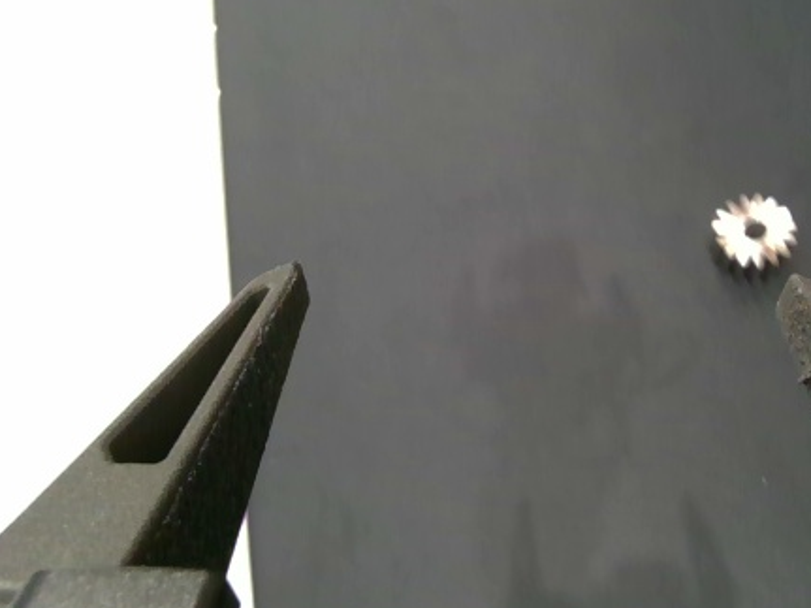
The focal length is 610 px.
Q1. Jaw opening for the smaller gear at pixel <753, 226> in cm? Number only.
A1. 5.1

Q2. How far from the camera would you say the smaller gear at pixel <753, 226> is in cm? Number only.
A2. 41.2

